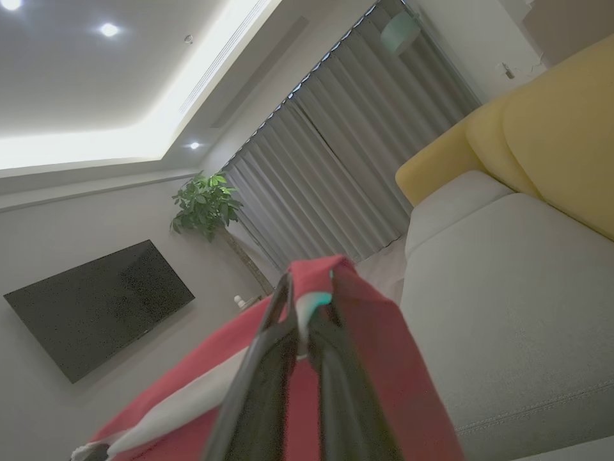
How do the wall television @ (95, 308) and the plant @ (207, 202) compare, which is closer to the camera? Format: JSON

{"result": "wall television"}

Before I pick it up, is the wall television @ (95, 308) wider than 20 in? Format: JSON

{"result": true}

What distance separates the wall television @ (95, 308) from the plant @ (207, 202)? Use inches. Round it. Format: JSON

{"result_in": 60}

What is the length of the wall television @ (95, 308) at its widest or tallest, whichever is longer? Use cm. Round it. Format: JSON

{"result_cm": 118}

